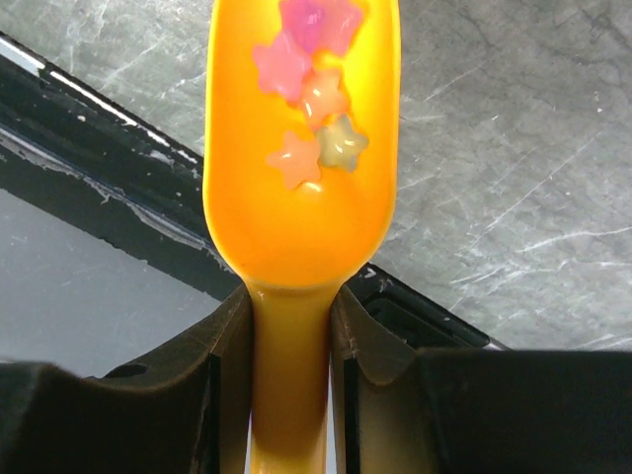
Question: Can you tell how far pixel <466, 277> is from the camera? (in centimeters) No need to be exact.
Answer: 33 cm

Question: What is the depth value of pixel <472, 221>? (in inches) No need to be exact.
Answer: 12 in

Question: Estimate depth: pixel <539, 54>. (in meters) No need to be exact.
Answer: 0.23 m

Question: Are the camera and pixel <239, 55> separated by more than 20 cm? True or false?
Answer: false

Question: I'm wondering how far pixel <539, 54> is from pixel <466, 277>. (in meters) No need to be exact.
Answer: 0.17 m

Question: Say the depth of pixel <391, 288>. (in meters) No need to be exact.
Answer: 0.35 m

